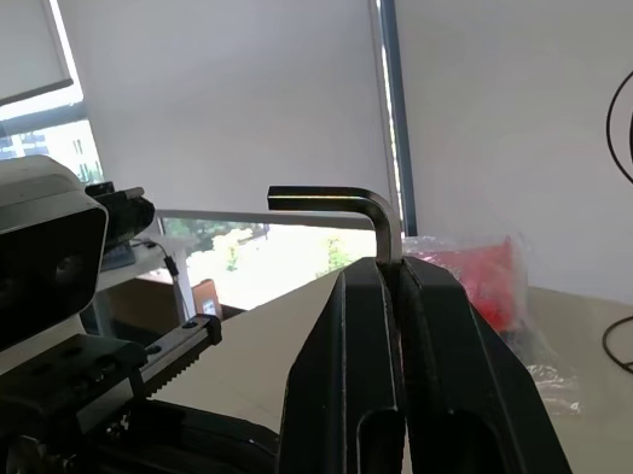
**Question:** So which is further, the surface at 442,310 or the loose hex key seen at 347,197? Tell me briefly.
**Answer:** Probably the loose hex key seen at 347,197.

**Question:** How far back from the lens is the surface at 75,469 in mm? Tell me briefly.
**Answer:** Around 113 millimetres.

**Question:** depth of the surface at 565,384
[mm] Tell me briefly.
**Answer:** Estimated at 428 millimetres.

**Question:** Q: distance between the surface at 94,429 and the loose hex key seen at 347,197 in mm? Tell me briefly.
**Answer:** The distance is about 87 millimetres.

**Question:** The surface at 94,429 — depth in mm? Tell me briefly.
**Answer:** 118 millimetres from the camera.

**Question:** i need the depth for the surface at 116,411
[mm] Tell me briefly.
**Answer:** Estimated at 125 millimetres.

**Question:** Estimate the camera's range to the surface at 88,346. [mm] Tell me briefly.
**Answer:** I'd estimate 135 millimetres.

